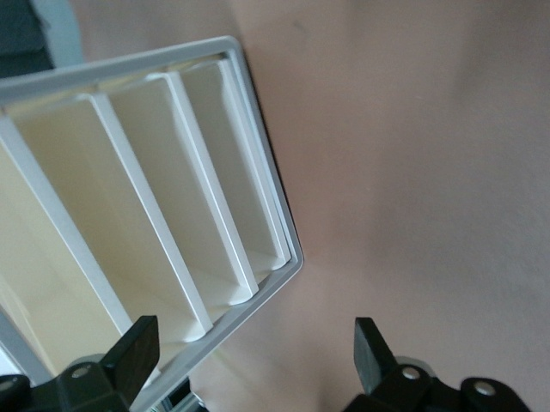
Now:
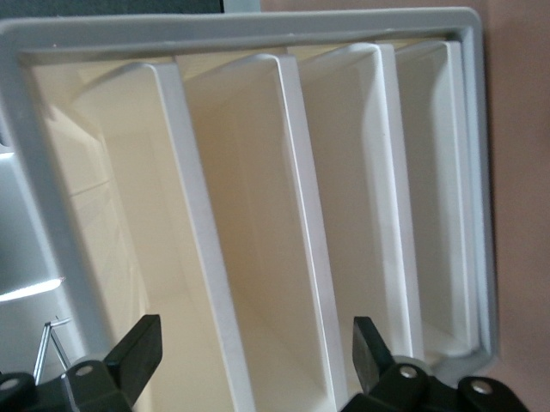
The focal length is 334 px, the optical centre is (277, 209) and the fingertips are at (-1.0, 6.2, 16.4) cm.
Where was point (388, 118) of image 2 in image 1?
[187, 124]
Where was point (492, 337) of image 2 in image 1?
[297, 249]
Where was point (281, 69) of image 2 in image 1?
[97, 104]
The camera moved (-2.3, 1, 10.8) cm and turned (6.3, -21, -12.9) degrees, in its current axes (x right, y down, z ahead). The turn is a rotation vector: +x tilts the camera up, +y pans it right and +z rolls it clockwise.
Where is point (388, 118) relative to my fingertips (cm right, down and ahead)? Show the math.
Match in image 1: (187, 124)
Lens distortion: small
Corrected for the turn = (187, 124) rotated by (-6.3, 21, 12.9) degrees = (328, 160)
Parallax in x = 328 - 388 = -60 px
Pixels from centre = 328 - 277 = 51 px
Depth = (focal length × move right - pixels from centre × move ahead) / parallax = (334 × (-2.3) - 51 × 10.8) / (-60) = (-768.2 - 550.8) / (-60) = -1319 / (-60) = 22.0 cm
Right of the camera = (x - centre x) × depth / focal length = (388 - 277) × 22.0 / 334 = 7.3 cm
Down from the camera = (y - centre y) × depth / focal length = (118 - 209) × 22.0 / 334 = -6.0 cm
From the fingertips = (right, down, depth) - fingertips = (7.3, -6.0, 22.0) - (-1.0, 6.2, 16.4) = (8.3, -12.2, 5.6) cm
Between the fingers? no
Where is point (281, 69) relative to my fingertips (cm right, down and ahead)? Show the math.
Match in image 1: (97, 104)
Lens distortion: small
Corrected for the turn = (97, 104) rotated by (-6.3, 21, 12.9) degrees = (256, 132)
Parallax in y = 132 - 69 = 63 px
Pixels from centre = 132 - 209 = -77 px
Depth = (focal length × move down - pixels from centre × move ahead) / parallax = (334 × 1 - (-77) × 10.8) / 63 = (334 - (-831.6)) / 63 = 1165.6 / 63 = 18.5 cm
Right of the camera = (x - centre x) × depth / focal length = (281 - 277) × 18.5 / 334 = 0.2 cm
Down from the camera = (y - centre y) × depth / focal length = (69 - 209) × 18.5 / 334 = -7.8 cm
From the fingertips = (right, down, depth) - fingertips = (0.2, -7.8, 18.5) - (-1.0, 6.2, 16.4) = (1.2, -14.0, 2.1) cm
Between the fingers? no
